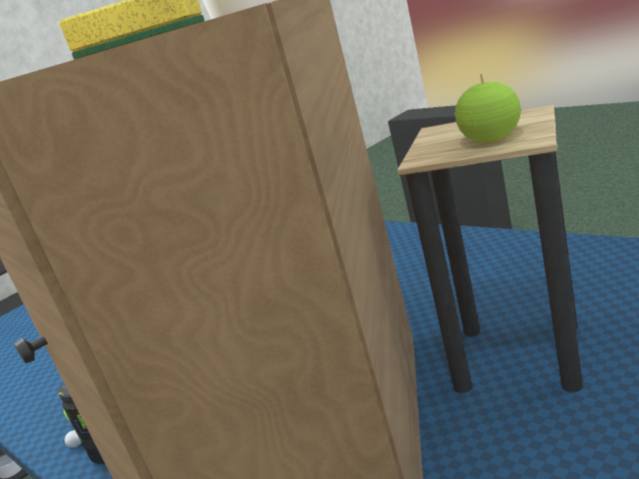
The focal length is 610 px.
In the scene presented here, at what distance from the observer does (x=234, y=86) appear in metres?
0.405

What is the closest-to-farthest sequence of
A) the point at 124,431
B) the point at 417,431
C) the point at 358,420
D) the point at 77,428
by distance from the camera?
the point at 358,420 → the point at 124,431 → the point at 417,431 → the point at 77,428

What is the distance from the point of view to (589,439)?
0.670 meters

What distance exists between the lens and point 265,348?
48.8cm

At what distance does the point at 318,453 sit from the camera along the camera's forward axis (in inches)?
20.75

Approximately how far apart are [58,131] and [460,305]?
2.048 feet

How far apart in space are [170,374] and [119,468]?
216 mm

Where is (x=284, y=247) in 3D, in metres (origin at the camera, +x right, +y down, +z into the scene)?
(-0.026, 0.006, 0.450)

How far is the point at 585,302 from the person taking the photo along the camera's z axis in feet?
2.964

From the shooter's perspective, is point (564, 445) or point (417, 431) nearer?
point (564, 445)

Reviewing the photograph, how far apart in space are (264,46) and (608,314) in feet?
2.247

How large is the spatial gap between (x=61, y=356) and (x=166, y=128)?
311mm

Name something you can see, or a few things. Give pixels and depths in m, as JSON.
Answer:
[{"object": "sponge", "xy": [131, 21], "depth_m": 0.464}]

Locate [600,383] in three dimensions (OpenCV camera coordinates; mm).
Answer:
(340, 174, 744)

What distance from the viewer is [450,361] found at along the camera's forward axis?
0.780m

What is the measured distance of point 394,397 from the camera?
0.585 m

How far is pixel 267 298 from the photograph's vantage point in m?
0.469

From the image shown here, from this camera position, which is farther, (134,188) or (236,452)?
(236,452)
